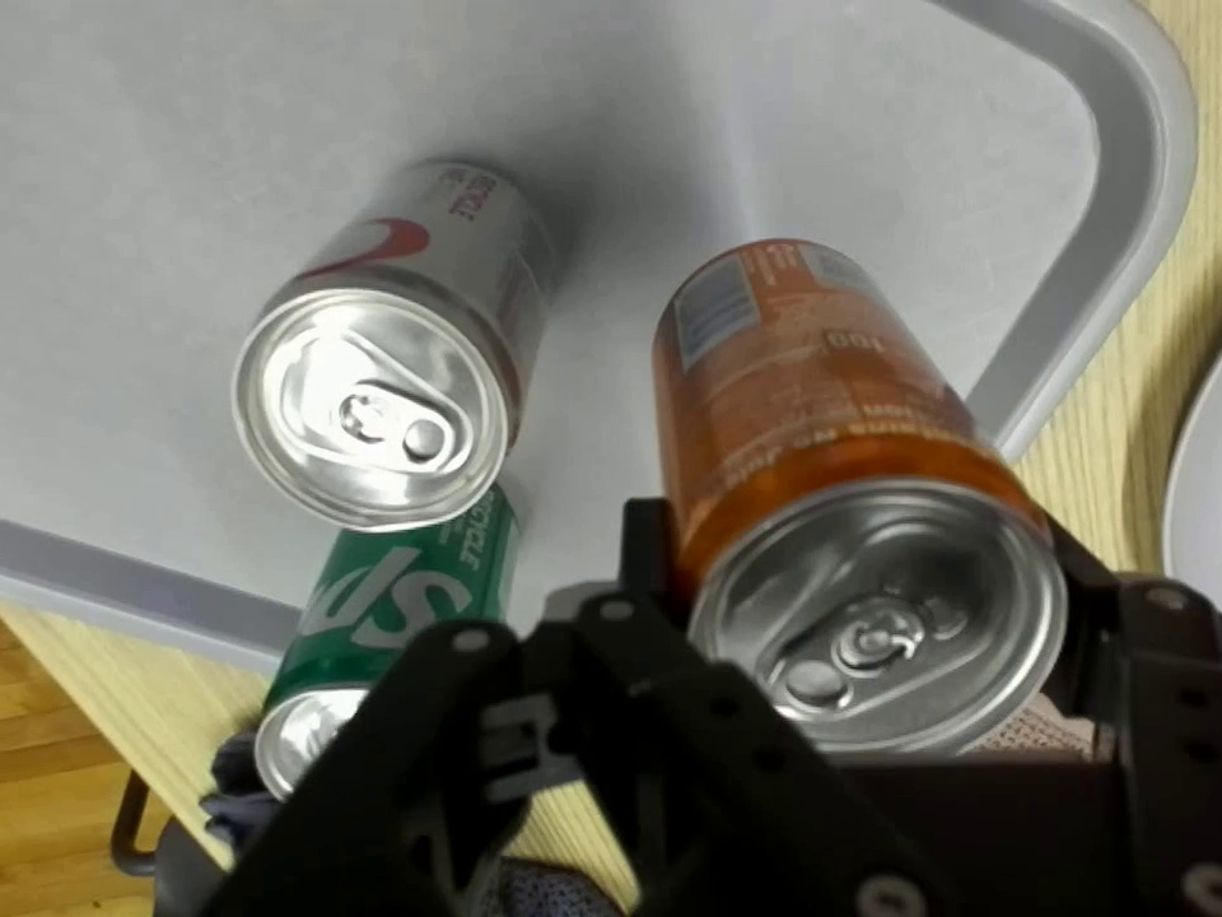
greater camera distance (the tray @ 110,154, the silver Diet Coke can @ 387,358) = tray
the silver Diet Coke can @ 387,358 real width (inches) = 2.0
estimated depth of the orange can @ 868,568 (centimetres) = 13.4
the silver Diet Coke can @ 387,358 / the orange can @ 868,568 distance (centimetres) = 10.0
